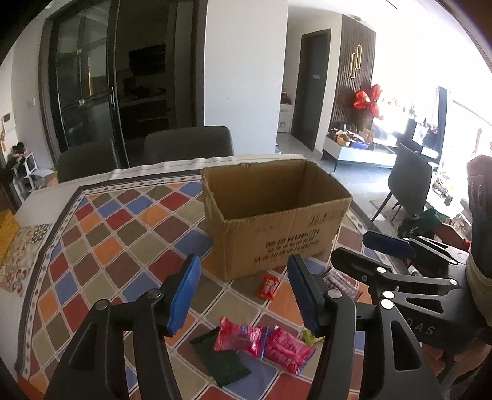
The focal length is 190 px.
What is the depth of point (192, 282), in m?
0.100
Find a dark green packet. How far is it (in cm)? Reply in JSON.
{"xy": [220, 360], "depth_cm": 20.5}
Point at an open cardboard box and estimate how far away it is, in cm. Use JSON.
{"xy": [277, 215], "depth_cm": 24.2}
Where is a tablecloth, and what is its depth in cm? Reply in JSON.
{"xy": [101, 234], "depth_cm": 37.9}
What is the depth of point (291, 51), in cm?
262.2
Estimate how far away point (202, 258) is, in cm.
35.9
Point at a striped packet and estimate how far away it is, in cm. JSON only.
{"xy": [341, 283], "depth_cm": 31.0}
